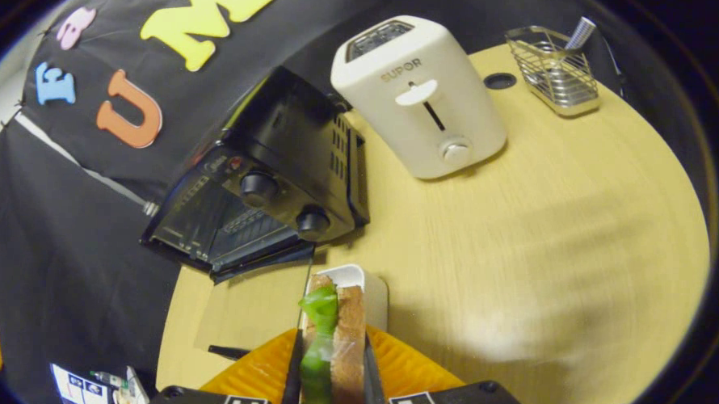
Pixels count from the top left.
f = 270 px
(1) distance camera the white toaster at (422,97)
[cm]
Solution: It's roughly 19.7cm from the lens.
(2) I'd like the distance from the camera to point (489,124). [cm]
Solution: Depth: 23.0cm.
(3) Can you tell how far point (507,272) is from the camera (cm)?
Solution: Around 19.3cm.
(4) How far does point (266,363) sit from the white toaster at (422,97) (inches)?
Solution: I get 9.1in.
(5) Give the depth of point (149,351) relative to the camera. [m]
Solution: It's about 0.790m away.
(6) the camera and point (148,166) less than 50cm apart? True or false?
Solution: False.
